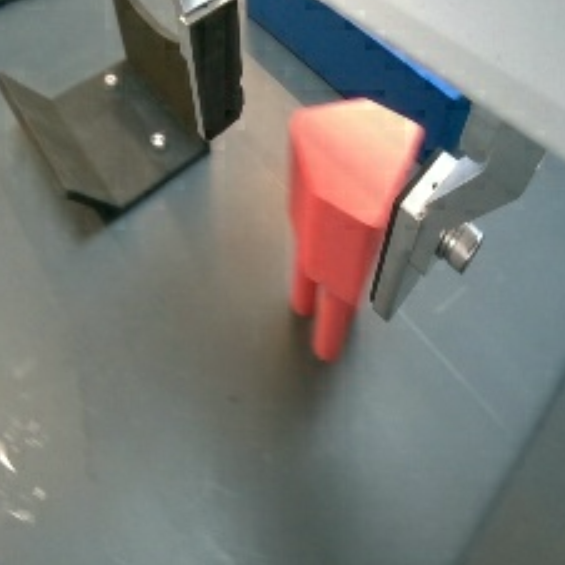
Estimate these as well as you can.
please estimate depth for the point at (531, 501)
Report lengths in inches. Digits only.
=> 7.3
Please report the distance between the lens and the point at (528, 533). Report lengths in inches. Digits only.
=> 6.9
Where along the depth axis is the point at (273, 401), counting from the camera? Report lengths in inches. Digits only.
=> 8.6
